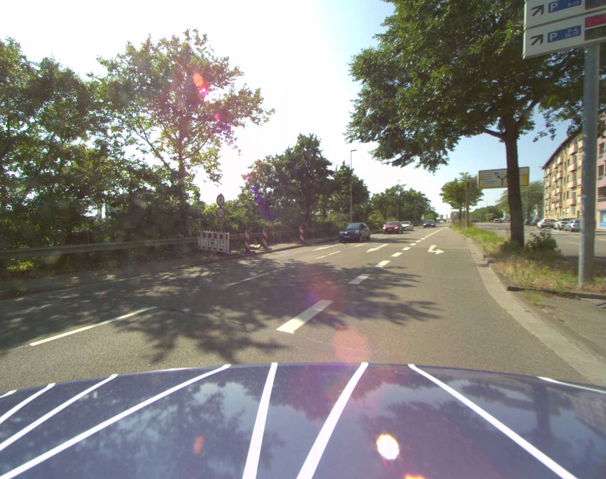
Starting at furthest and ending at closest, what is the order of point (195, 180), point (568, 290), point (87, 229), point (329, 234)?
point (329, 234), point (195, 180), point (87, 229), point (568, 290)

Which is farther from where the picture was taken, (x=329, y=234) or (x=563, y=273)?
(x=329, y=234)

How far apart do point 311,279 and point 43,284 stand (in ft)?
25.6

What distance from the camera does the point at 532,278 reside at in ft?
24.4

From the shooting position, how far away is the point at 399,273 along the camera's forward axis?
9.04m

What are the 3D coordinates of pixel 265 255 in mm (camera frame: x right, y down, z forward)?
(-2132, 839, 14538)

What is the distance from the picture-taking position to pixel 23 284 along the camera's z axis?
6.81m

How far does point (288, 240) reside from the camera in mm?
20530

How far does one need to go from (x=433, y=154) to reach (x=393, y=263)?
722 cm

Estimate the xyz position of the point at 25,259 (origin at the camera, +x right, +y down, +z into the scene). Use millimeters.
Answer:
(-8687, 643, 7476)

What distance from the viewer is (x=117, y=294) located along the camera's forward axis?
6.48 m

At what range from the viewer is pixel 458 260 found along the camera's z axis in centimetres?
1178

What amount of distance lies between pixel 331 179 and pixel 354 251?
14.2 metres

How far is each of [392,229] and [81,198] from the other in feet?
99.2

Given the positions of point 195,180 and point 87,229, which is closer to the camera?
point 87,229

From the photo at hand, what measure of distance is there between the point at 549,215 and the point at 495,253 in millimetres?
78526

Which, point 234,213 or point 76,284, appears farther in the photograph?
point 234,213

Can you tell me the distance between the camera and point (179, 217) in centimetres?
1420

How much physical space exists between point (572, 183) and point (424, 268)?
54577 millimetres

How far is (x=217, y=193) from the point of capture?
62.1 ft

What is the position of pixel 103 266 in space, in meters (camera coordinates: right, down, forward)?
(-7.32, 1.00, 9.08)

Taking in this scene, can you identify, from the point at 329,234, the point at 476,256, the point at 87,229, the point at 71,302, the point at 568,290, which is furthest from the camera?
the point at 329,234

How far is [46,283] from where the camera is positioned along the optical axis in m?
6.99
